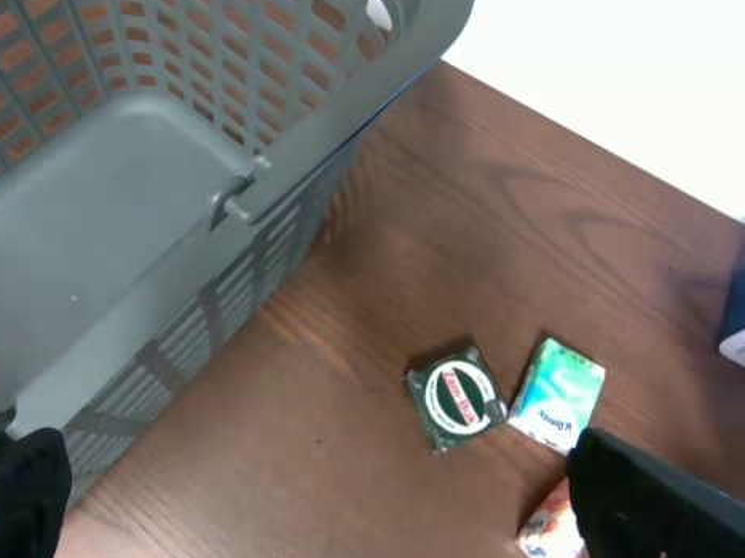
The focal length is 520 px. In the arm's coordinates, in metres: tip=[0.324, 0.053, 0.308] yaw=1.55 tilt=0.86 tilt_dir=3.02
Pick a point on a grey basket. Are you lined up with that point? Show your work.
Grey basket: pixel (61, 292)
Where the gripper would land if it went straight down: (264, 487)
Offset right in the image ≈ -0.172 m
Offset up in the image ≈ 0.145 m
Image right, in the arm's axes = (cos(yaw), sin(yaw)) = (cos(1.55), sin(1.55)) = (0.021, 1.000)
Image up, in the arm's axes = (-sin(yaw), cos(yaw)) = (-1.000, 0.021)
Move = offset right × image right + offset up × image up = -0.172 × (0.021, 1.000) + 0.145 × (-1.000, 0.021) = (-0.149, -0.169) m
New position = tip + move = (0.324, 0.053) + (-0.149, -0.169) = (0.175, -0.116) m
Length of the move = √((-0.149)² + (-0.169)²) = 0.225 m
Lined up (within 0.02 m)? 0.225 ≥ 0.02, so no
